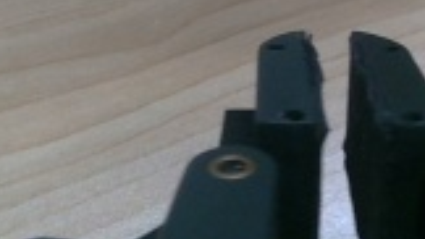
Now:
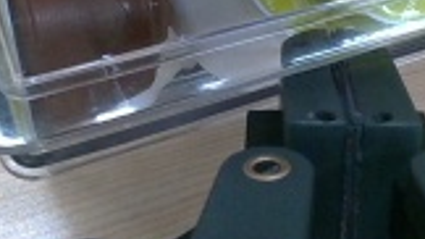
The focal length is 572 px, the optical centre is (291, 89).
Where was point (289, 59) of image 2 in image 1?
out of view
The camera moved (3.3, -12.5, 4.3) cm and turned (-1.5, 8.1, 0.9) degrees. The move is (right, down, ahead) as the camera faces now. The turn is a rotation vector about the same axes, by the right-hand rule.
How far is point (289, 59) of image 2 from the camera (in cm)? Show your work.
Same point in image 1: out of view, so can't triangulate
Estimated depth ≈ 10.6 cm
